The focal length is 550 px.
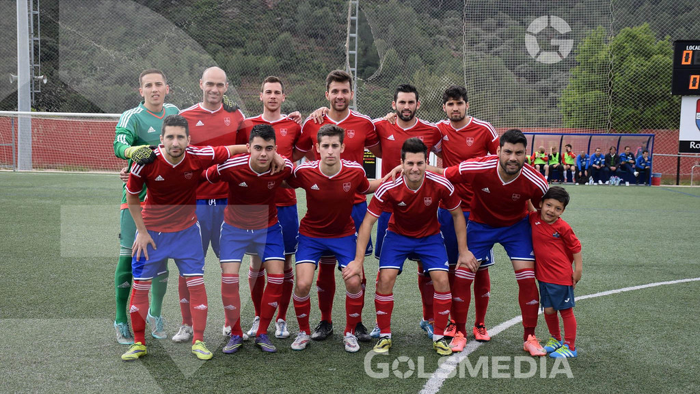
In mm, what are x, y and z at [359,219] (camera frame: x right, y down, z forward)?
(80, 180, 4488)

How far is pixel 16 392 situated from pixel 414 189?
2724 millimetres

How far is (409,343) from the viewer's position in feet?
13.2

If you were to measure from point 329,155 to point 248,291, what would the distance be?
81.2 inches

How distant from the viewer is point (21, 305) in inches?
182

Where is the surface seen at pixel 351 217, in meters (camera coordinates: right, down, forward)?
(0.01, 0.16, 4.41)

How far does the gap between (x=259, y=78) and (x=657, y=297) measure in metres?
20.0

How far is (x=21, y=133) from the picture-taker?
1839 cm

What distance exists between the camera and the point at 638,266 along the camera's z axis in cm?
658

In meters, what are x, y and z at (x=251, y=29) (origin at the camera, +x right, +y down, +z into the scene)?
(-4.47, -7.59, 25.03)

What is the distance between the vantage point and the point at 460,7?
23.9 meters

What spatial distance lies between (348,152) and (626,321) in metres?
2.66

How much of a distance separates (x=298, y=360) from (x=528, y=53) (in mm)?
20327

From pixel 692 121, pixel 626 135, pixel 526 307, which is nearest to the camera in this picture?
pixel 526 307

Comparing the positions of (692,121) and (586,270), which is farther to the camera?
(692,121)

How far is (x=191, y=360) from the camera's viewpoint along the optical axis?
3.58m

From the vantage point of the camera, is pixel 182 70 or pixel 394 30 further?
pixel 182 70

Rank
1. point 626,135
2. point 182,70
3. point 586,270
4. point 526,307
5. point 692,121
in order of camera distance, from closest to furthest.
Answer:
point 526,307 < point 586,270 < point 692,121 < point 626,135 < point 182,70

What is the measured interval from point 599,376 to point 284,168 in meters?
2.46

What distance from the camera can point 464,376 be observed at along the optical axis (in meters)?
3.39

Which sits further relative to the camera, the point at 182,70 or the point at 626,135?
the point at 182,70

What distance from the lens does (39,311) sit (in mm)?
4465

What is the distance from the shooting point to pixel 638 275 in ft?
20.1
